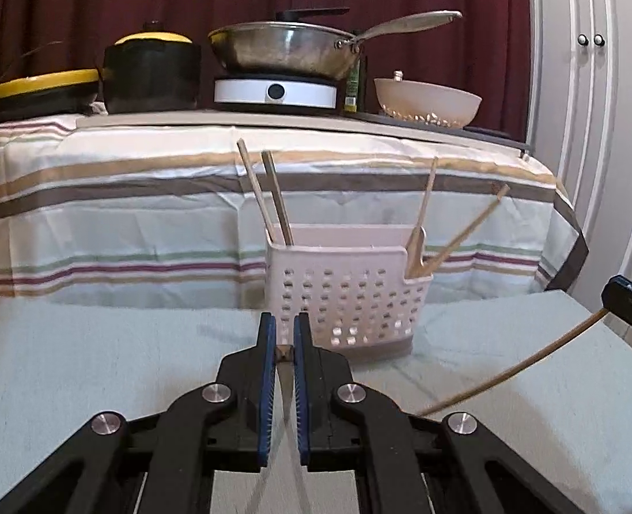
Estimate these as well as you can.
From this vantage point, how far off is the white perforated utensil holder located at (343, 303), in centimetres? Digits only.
36.3
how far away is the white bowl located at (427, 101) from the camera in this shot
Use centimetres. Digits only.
58.9
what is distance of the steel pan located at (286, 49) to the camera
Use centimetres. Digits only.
53.6
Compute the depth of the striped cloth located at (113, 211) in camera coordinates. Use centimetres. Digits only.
48.2
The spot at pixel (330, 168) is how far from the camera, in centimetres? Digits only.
51.8
